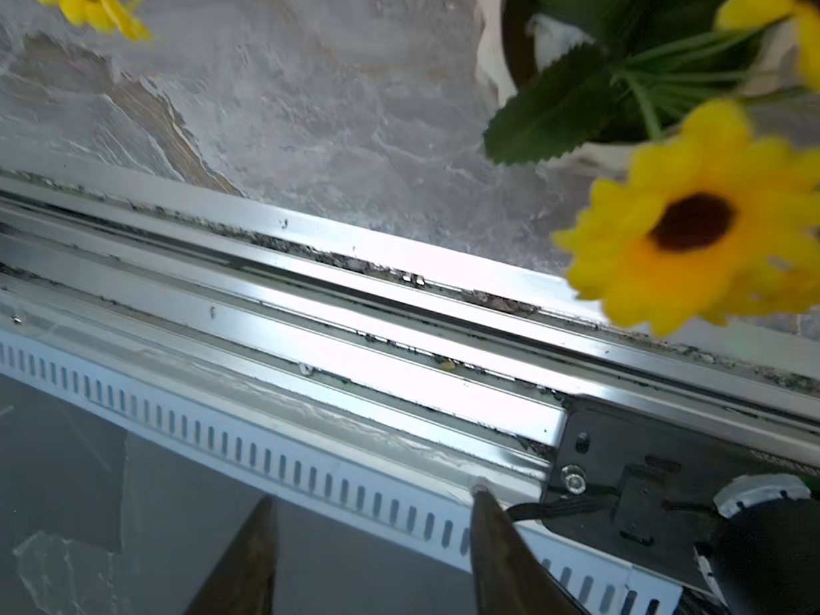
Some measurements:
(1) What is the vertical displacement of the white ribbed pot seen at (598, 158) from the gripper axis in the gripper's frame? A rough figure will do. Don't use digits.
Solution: Two inches up
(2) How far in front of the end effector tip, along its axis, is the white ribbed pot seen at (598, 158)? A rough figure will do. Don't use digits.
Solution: Three inches
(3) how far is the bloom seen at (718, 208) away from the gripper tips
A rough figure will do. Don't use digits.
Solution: Three inches
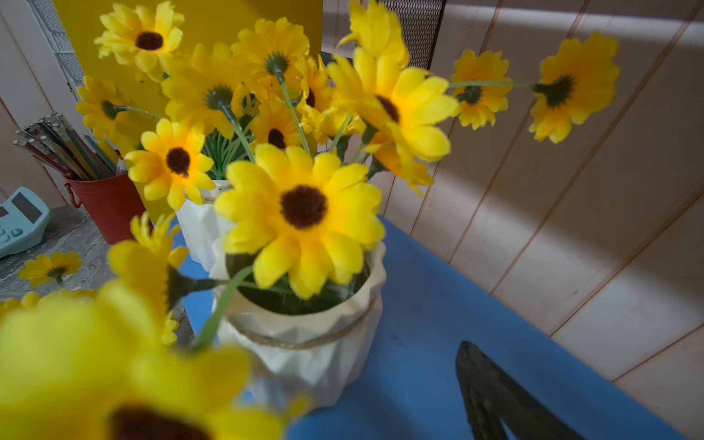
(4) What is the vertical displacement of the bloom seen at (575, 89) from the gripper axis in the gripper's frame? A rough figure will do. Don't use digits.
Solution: Three inches up
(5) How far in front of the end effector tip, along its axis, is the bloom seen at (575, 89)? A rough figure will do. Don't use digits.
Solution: Two inches
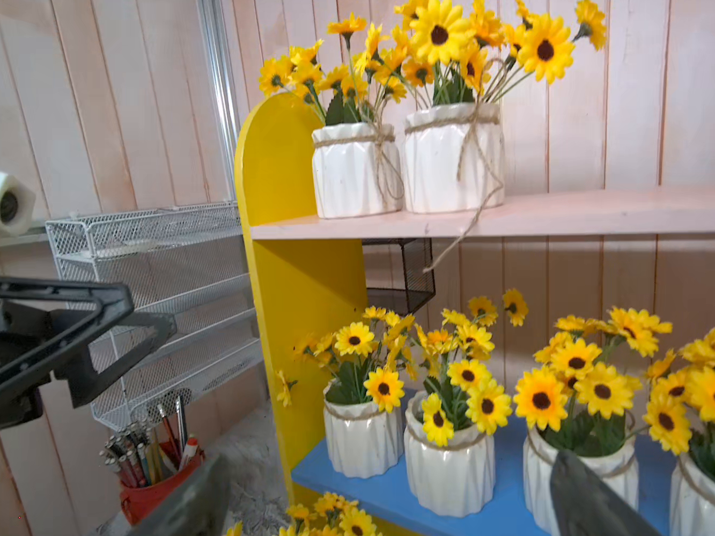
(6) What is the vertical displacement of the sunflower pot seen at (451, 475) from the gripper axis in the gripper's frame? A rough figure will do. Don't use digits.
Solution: Nine inches down
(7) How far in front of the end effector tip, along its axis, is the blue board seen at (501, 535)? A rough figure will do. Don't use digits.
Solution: Five inches
